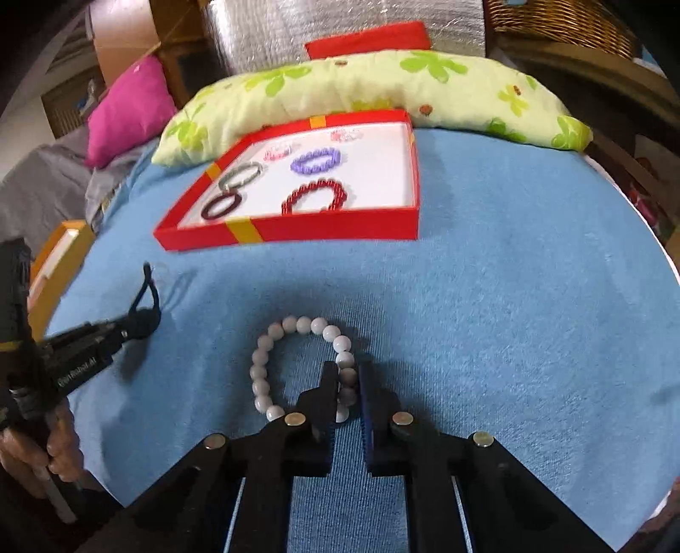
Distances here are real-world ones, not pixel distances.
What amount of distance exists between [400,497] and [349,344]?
0.282ft

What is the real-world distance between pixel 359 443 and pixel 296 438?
0.186ft

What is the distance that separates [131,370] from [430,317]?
235 millimetres

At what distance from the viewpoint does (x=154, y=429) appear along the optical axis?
0.13 m

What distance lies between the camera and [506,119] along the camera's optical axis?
25.7 centimetres

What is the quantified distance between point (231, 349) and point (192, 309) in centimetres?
6.1

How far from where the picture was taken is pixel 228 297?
0.18 m

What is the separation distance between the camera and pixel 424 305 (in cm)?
15.2

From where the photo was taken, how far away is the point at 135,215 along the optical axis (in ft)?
1.18

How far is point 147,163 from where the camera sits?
0.47 metres

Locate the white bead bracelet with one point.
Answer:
(297, 325)

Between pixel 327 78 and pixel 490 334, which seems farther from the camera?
pixel 327 78

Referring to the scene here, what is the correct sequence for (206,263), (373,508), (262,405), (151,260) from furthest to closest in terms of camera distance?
(151,260), (206,263), (262,405), (373,508)

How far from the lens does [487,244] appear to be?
0.17 m

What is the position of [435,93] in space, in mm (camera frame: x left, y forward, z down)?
(-125, 260, -284)

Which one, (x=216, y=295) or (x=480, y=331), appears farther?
(x=216, y=295)

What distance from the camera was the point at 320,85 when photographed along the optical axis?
0.28 m

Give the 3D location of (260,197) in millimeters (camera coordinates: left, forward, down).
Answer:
(89, 253, -110)
